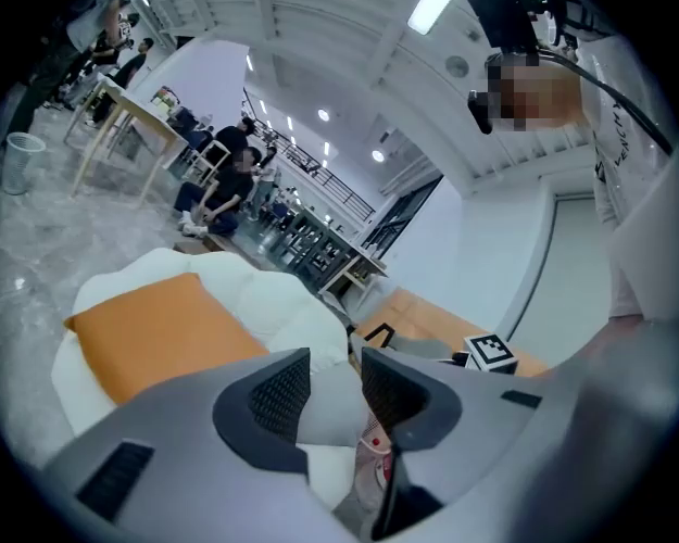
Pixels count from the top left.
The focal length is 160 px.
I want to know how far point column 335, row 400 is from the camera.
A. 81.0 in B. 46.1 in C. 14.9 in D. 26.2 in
C. 14.9 in
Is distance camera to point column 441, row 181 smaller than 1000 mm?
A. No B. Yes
A. No
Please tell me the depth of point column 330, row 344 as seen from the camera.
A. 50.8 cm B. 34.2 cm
A. 50.8 cm
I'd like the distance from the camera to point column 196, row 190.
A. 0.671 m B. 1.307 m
B. 1.307 m
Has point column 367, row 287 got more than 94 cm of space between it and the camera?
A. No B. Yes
B. Yes
